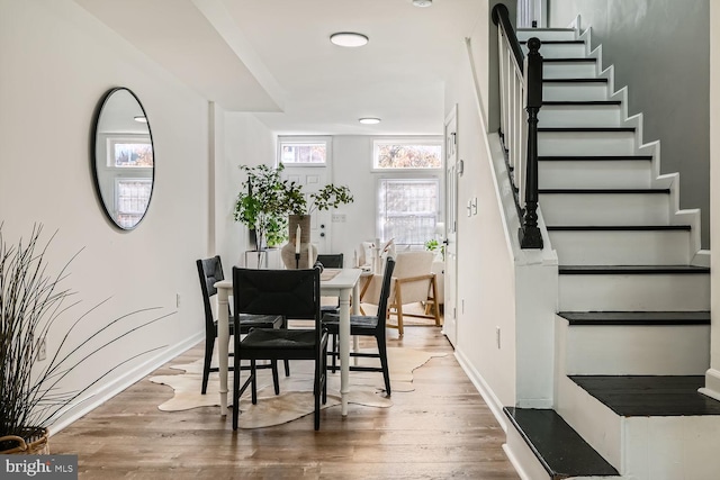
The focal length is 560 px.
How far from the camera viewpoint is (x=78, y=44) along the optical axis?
10.1 ft

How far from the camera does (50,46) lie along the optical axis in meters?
2.82

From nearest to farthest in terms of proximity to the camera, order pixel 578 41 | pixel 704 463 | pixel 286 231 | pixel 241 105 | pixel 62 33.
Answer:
pixel 704 463
pixel 62 33
pixel 578 41
pixel 241 105
pixel 286 231

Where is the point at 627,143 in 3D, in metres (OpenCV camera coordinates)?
(1.69, -0.61, 3.55)

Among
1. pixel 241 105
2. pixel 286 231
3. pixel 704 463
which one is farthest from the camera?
pixel 286 231

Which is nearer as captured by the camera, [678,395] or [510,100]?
[678,395]

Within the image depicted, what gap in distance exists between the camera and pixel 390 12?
146 inches

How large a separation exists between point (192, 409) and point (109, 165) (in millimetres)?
1543

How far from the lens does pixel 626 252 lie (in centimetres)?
281

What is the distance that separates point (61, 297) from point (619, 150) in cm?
336

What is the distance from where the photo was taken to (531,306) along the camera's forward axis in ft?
7.88

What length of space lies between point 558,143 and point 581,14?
1879mm

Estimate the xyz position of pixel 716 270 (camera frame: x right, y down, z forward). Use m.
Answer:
(1.27, 0.11, 2.00)

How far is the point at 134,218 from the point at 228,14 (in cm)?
148

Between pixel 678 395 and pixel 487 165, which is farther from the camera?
pixel 487 165

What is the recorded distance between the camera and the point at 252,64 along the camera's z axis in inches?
174

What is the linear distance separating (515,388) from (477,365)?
1.18 metres

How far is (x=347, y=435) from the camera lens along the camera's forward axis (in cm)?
275

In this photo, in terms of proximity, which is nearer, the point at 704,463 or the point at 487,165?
the point at 704,463

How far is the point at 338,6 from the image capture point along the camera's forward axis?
11.8 feet

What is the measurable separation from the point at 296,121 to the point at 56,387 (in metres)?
5.47

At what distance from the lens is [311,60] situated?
478 centimetres

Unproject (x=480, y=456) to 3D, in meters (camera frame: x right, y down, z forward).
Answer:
(0.53, 0.96, 2.48)
